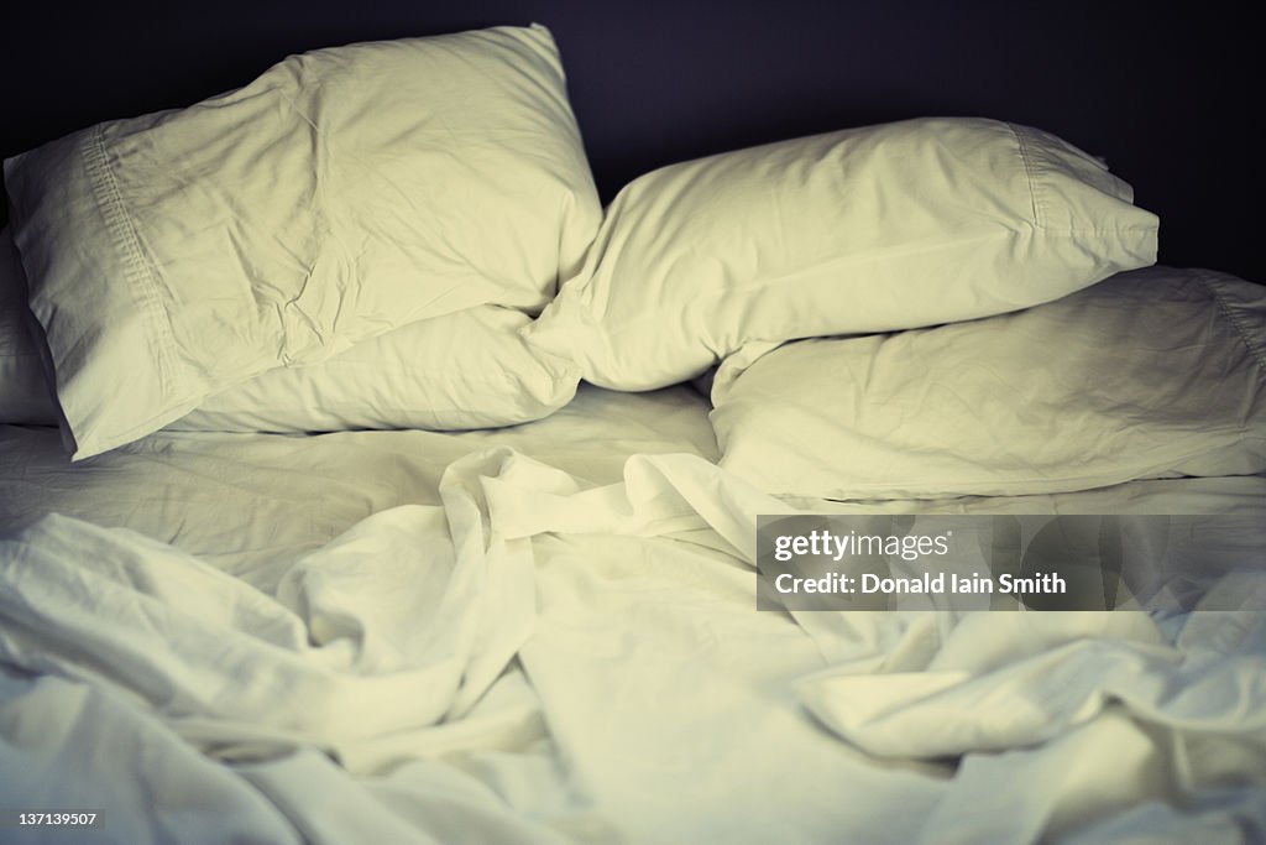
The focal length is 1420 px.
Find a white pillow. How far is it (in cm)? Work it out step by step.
Location: (837, 245)
Edge pixels: (528, 330), (1130, 194)
Apparent span = sqrt((1130 - 528)**2 + (330 - 194)**2) = 617 px
Physical span ~ 66.0 cm
Distance = focal length * physical span / apparent span = 1420 * 66.0 / 617 = 151.9 cm
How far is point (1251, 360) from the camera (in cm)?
146.3
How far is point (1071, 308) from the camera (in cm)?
153.1
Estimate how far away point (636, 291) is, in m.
1.548
